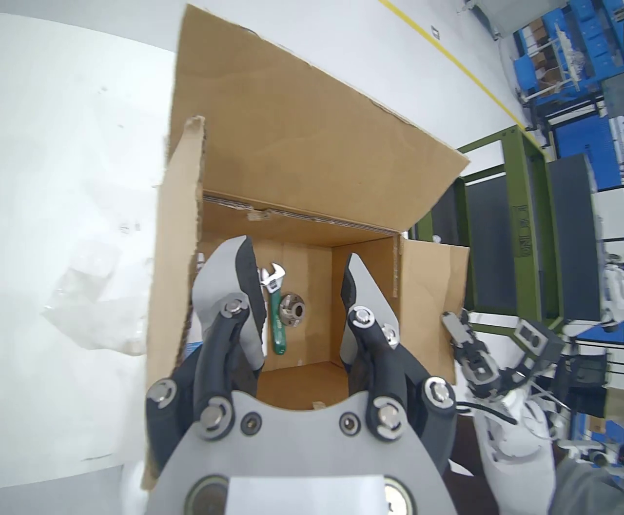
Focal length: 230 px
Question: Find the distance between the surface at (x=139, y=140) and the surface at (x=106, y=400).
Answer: It comes to 351 mm.

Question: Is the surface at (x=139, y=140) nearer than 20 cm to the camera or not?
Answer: nope

